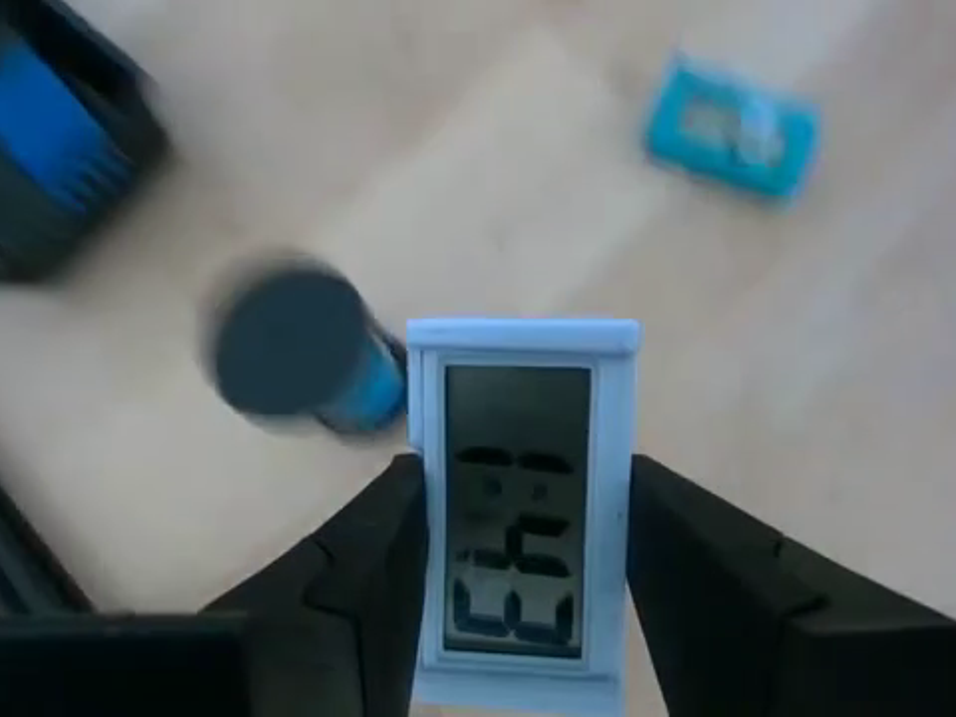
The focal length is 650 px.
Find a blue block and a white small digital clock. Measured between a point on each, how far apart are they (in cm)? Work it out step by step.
Blue block: at (729, 130), depth ≈ 26.0 cm
White small digital clock: at (522, 381), depth ≈ 9.9 cm
Gap in the image plane ≈ 14.0 cm
Depth gap = 26.0 - 9.9 = 16.1 cm
Straight-line distance = √(gap in the image plane² + depth gap²) = √(14.0² + 16.1²) = 21.3 cm
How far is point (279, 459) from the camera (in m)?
0.268
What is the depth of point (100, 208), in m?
0.271
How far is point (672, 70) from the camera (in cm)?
26.8
